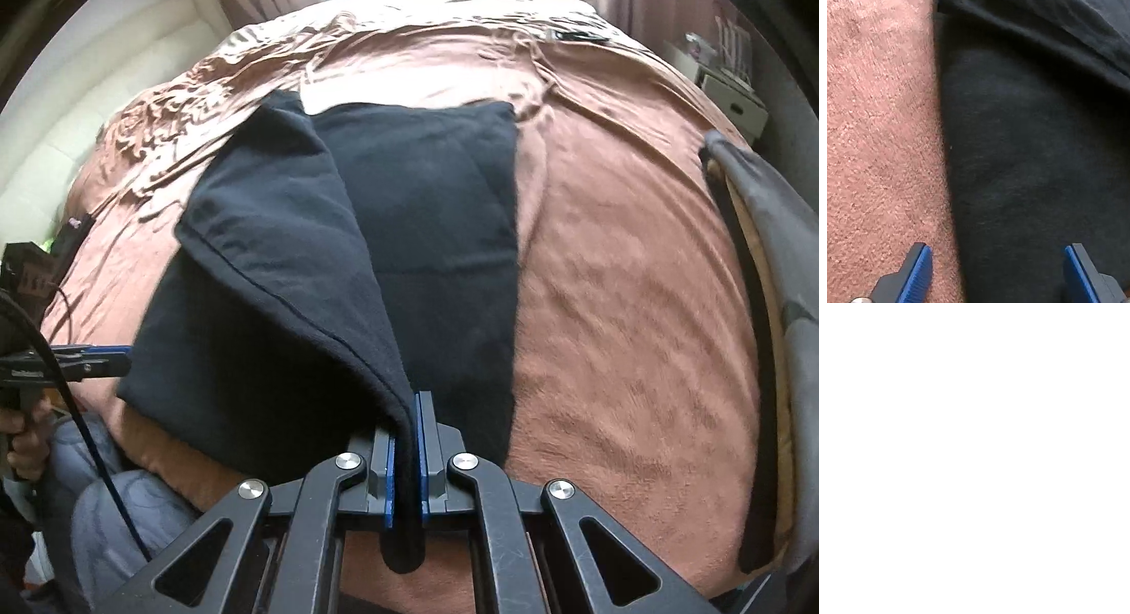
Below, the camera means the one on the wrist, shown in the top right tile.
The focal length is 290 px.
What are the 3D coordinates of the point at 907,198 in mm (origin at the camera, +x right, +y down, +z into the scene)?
(-32, 21, 124)

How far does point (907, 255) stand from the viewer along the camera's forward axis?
4.04 inches

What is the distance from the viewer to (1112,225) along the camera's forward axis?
0.445 ft

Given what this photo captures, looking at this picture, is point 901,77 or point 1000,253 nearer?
point 1000,253

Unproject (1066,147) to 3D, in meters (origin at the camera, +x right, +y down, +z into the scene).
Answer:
(0.044, -0.002, 0.140)

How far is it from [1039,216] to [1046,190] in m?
0.013

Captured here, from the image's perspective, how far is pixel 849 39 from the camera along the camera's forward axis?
13.6 centimetres

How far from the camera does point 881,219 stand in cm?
11.7

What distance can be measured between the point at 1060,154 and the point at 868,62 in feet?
0.356

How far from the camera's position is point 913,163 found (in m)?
0.131

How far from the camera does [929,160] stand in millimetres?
135

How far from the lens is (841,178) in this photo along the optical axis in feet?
0.376

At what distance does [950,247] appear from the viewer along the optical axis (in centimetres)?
12.5

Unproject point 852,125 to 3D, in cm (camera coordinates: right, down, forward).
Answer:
(-5.8, -1.2, 12.4)

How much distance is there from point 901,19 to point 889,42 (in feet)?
0.065

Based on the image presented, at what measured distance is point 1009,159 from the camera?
130 millimetres

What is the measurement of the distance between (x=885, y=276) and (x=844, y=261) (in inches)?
1.09

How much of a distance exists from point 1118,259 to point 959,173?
93mm

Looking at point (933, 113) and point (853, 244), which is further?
point (933, 113)

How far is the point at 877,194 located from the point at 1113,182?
119 mm
